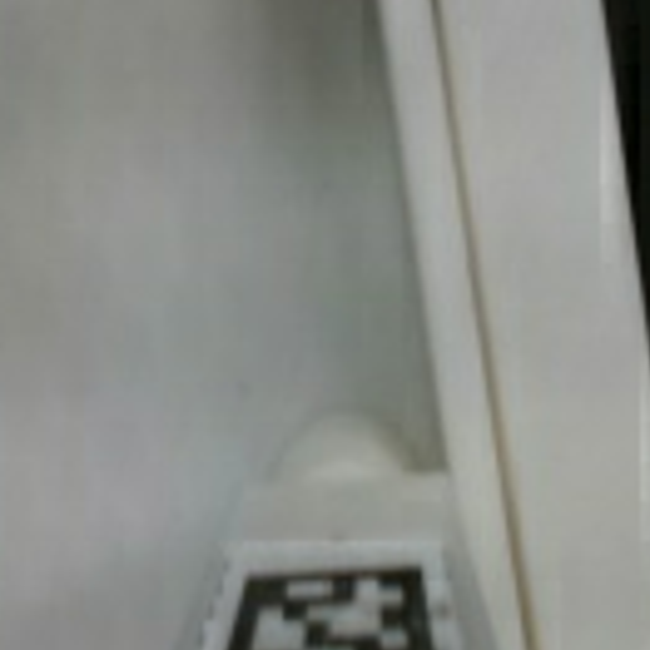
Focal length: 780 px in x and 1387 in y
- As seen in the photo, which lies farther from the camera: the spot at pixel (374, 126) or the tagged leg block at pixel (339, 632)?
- the spot at pixel (374, 126)
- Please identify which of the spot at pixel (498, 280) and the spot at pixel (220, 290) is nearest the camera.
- the spot at pixel (498, 280)
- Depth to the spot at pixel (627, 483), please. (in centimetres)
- 10.7 centimetres
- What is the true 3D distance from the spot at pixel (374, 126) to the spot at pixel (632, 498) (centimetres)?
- 5.4 centimetres
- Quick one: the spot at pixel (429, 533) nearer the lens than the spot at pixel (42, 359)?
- yes
